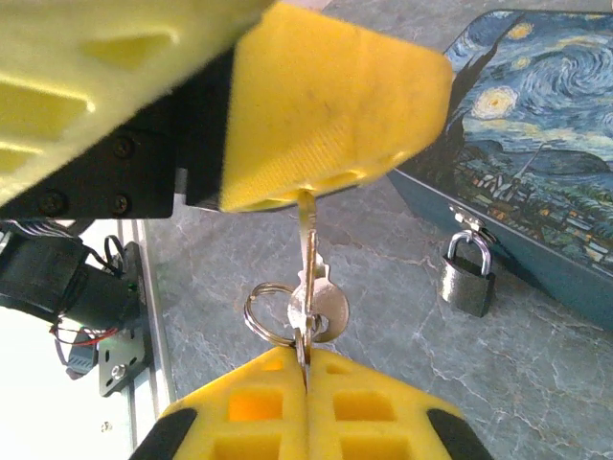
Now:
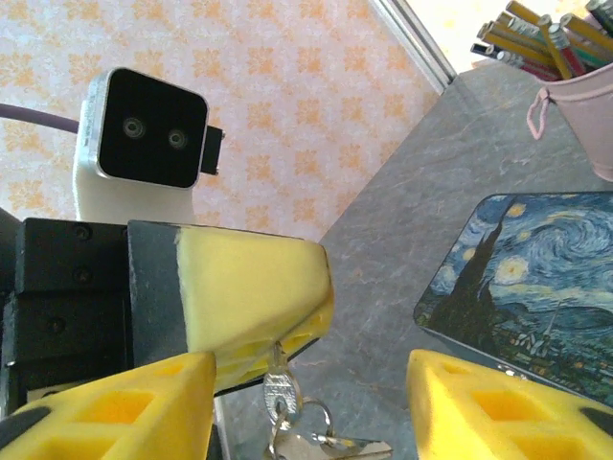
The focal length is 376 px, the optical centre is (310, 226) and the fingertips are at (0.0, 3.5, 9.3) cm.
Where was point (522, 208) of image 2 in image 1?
[528, 29]
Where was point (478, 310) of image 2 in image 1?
[443, 145]
